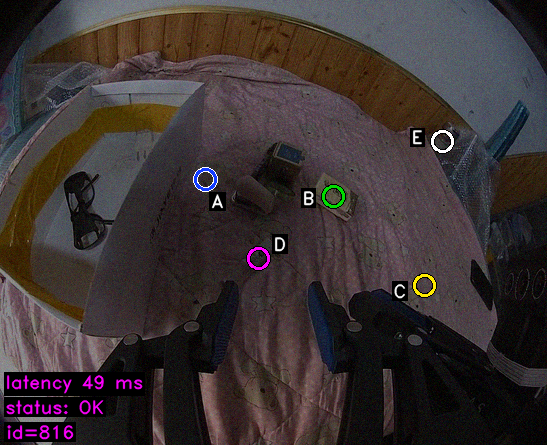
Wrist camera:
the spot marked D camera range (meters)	0.256
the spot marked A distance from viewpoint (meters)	0.295
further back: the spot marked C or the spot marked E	spot marked E
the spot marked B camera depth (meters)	0.309
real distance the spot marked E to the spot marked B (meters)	0.577
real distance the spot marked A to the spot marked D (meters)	0.144
